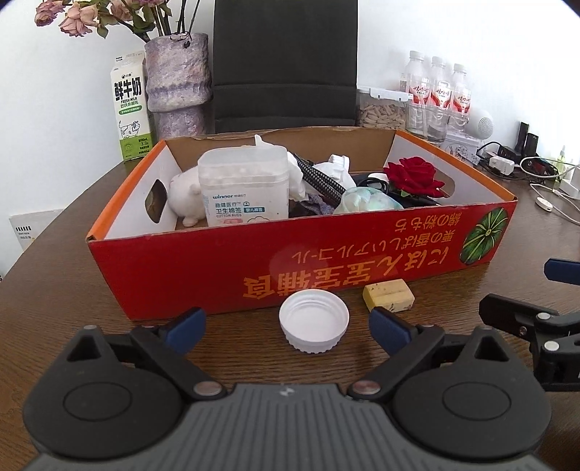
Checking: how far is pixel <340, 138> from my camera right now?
34.8cm
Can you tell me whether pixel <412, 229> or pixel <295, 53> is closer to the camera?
pixel <412, 229>
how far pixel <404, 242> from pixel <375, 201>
3.8cm
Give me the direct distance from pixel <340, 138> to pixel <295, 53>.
19.6cm
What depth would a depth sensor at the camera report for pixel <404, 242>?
16.7cm
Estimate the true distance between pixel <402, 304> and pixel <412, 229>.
5.2cm
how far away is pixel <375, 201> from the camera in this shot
18.7cm
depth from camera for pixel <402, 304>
17.1cm
